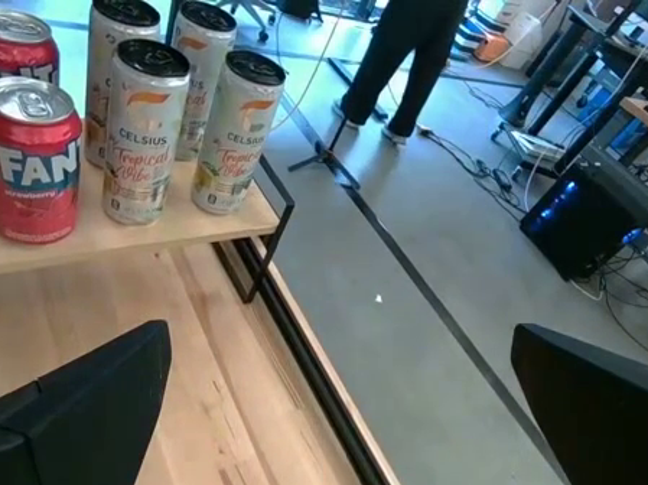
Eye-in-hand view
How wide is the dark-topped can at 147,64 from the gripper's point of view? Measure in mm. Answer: The dark-topped can at 147,64: about 54 millimeters.
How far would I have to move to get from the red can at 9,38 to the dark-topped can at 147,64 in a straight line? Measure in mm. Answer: Roughly 120 millimeters in a straight line.
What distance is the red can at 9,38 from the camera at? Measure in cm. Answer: Roughly 36.1 centimeters.
